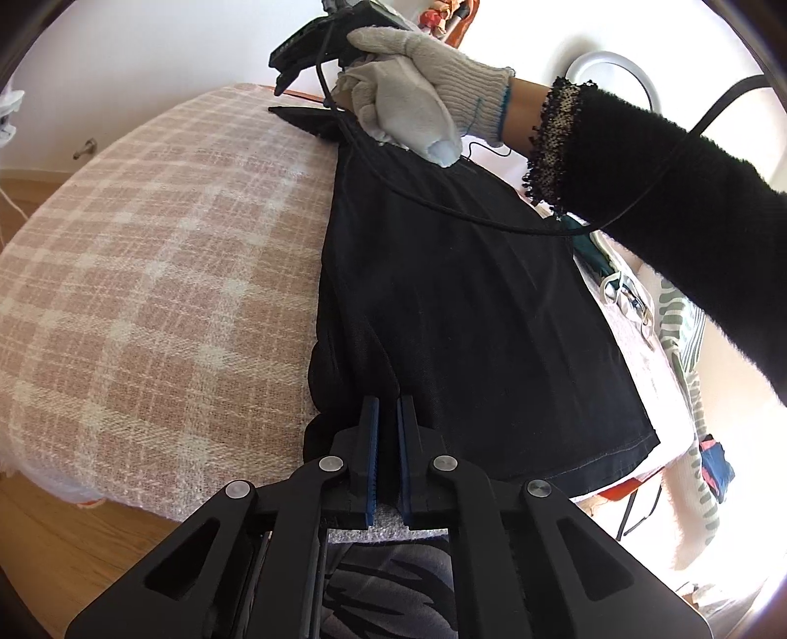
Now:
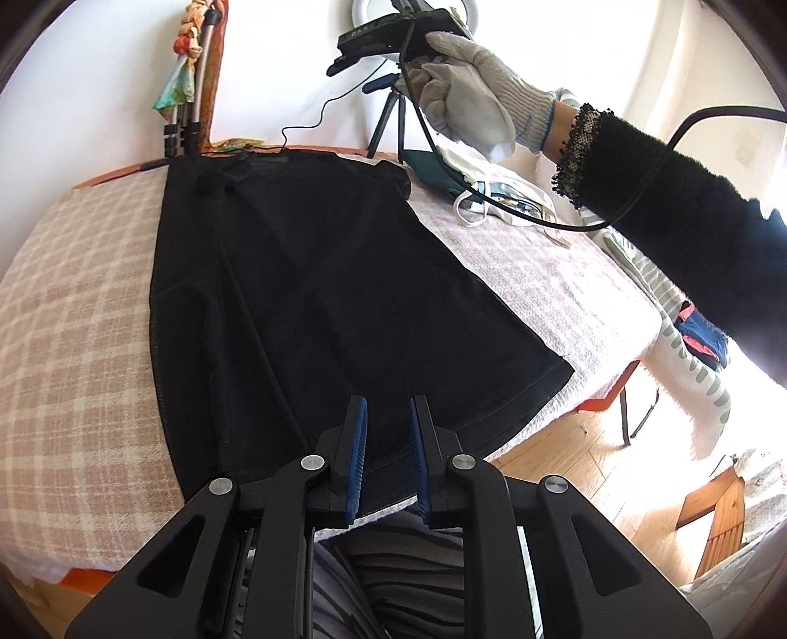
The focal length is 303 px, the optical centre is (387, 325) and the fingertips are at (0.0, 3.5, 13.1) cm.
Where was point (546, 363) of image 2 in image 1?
[645, 431]
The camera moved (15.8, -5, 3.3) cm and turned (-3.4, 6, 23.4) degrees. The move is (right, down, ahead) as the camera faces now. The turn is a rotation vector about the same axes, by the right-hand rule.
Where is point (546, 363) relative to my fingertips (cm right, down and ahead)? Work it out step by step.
Match in image 1: (645, 431)
Lens distortion: too large to triangulate
Estimated depth ≈ 24.2 cm
Right of the camera ≈ 14.2 cm
Down from the camera ≈ 3.4 cm
From the fingertips = (right, down, depth) - fingertips = (14.2, 3.4, 24.2) - (0.0, 3.5, 13.1) = (14.2, -0.1, 11.1) cm
Is that point where the fingertips would close? no
